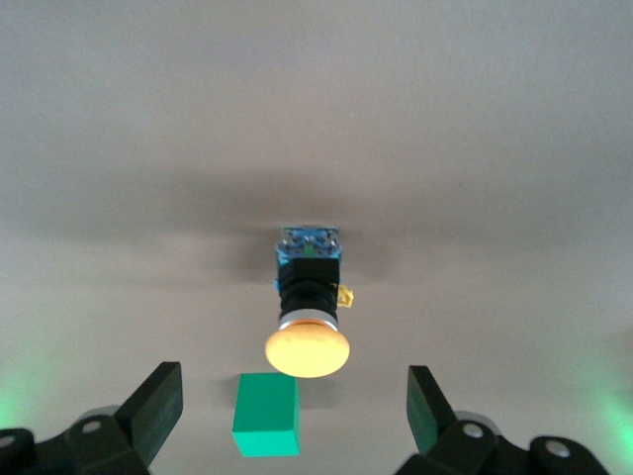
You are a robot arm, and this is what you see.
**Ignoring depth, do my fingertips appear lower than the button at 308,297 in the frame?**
yes

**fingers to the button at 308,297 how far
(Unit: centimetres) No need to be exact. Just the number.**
4

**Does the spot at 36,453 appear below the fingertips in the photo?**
yes

